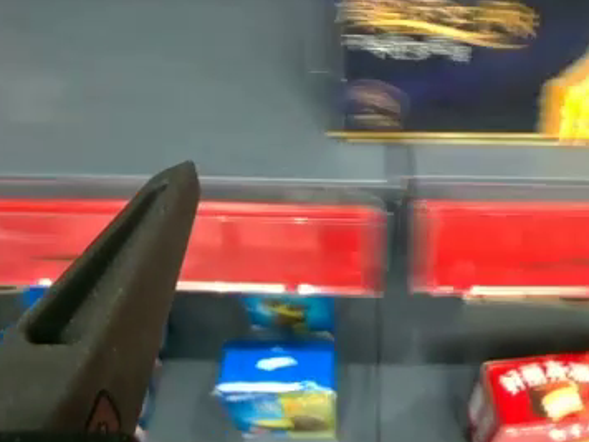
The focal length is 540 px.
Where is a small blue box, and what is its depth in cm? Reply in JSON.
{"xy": [277, 388], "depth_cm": 44.2}
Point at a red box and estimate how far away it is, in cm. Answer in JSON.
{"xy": [560, 404], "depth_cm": 44.7}
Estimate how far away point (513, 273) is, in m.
0.22
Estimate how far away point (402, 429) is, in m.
0.54
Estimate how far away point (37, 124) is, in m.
0.23
